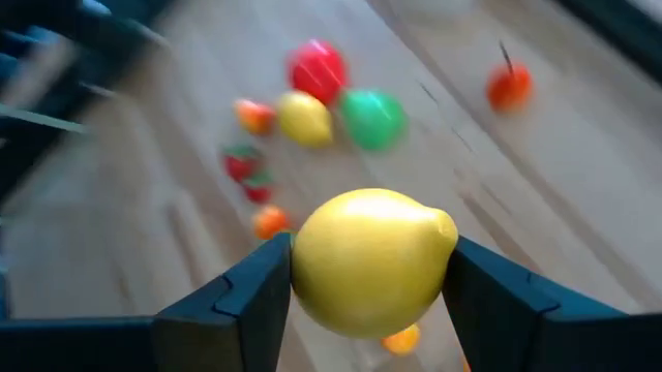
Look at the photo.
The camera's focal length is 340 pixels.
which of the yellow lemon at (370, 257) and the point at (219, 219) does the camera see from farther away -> The point at (219, 219), by depth.
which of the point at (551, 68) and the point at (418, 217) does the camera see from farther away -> The point at (551, 68), by depth.
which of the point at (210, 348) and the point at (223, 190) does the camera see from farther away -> The point at (223, 190), by depth.
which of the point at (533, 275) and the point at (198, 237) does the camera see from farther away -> The point at (198, 237), by depth.
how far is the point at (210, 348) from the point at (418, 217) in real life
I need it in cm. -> I get 5 cm.
